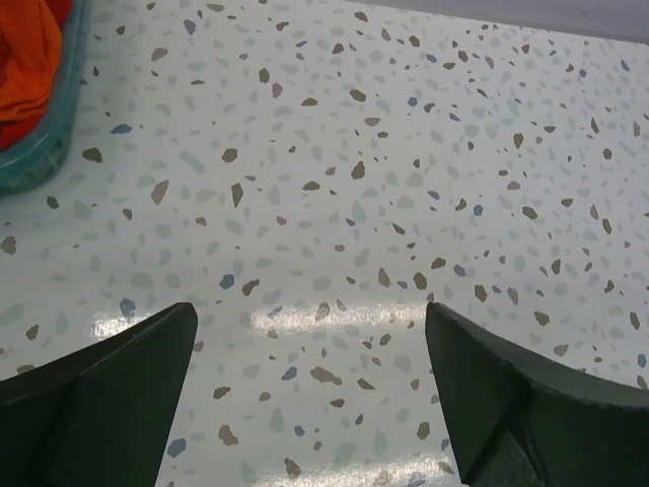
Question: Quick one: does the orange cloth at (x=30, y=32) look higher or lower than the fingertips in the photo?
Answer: In the photo, the orange cloth at (x=30, y=32) appears higher than the fingertips.

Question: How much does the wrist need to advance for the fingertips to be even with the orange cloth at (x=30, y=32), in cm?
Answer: About 23.5 cm, forward only.

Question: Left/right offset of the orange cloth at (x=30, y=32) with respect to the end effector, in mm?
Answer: Maybe 215 mm to the left.

